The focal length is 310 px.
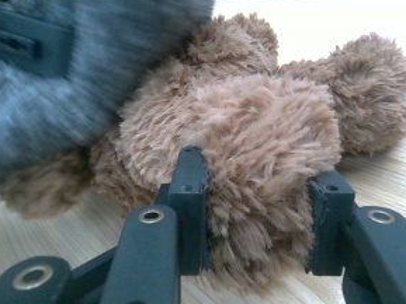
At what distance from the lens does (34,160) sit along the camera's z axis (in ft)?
0.537

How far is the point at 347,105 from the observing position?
0.518 feet

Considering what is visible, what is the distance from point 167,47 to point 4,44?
7.4 centimetres

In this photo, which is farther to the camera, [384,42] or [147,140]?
[384,42]

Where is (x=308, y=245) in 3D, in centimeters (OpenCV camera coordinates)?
(2.8, 2.5, 7.9)

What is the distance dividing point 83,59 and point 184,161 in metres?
0.086

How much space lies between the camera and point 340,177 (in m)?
0.079

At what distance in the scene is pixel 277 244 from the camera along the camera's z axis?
0.082 meters

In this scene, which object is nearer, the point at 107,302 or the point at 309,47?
the point at 107,302

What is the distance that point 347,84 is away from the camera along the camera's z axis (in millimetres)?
157

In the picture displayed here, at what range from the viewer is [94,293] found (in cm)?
6.3

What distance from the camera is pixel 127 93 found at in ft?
0.480

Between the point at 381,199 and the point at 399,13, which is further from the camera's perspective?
the point at 399,13

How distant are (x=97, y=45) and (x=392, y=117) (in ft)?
0.494

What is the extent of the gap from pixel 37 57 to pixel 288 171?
0.128 metres

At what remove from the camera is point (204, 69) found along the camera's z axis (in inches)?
5.22

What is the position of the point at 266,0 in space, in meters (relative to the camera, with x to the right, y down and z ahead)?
(0.106, -0.254, 0.502)
